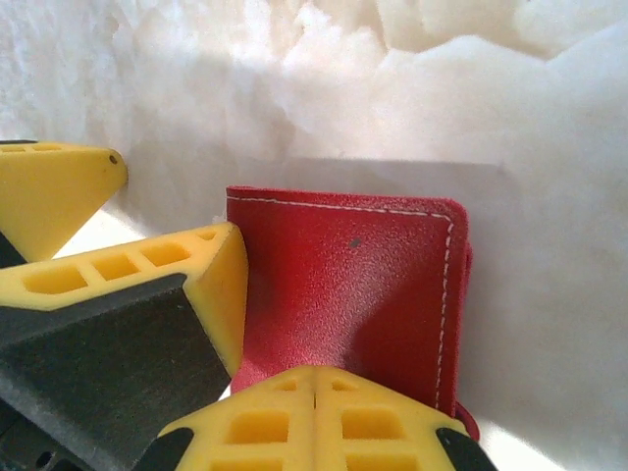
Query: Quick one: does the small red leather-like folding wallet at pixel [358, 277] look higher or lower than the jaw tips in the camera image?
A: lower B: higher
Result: B
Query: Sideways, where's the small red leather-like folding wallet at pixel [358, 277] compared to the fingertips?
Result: Right: 0.010 metres
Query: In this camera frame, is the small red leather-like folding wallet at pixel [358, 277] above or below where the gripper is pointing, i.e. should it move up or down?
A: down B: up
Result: B
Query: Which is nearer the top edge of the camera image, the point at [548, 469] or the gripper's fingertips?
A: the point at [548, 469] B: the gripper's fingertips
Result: B
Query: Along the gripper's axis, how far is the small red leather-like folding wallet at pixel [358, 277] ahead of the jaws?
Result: 0.010 metres
